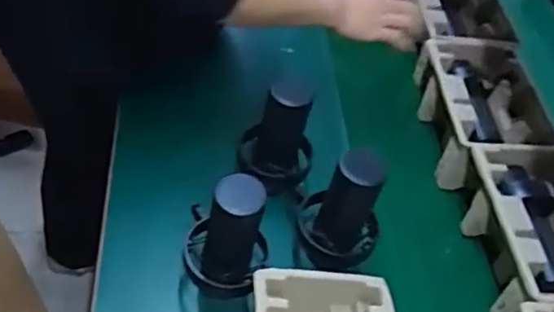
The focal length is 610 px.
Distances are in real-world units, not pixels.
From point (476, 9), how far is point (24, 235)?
1.217 metres

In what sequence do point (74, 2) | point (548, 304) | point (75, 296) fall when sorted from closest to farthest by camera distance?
point (548, 304)
point (74, 2)
point (75, 296)

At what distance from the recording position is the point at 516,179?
0.821m

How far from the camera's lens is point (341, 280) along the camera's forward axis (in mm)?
645

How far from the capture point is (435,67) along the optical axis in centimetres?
94.4

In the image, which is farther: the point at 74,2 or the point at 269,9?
the point at 74,2

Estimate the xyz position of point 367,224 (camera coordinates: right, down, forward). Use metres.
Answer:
(0.106, 0.083, 0.756)

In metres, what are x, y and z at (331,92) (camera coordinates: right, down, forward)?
(0.096, -0.115, 1.133)

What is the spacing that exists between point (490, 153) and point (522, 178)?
0.161 feet

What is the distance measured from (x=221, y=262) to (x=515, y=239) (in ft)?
1.128

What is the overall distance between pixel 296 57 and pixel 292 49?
0.020 m

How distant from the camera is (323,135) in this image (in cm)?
116.1

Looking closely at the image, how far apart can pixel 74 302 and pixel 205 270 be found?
0.861 m

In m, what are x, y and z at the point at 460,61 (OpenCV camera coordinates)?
(0.270, -0.140, 0.961)

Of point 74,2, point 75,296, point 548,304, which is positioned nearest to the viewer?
point 548,304

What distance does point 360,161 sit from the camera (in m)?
0.680

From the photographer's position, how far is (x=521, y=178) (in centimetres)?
82.6

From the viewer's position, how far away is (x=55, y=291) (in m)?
1.438

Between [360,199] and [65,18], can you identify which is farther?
[65,18]

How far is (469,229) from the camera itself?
855mm

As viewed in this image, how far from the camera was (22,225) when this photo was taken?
1.618 metres

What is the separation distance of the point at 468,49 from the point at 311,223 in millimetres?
403

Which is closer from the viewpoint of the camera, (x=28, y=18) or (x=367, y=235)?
(x=367, y=235)
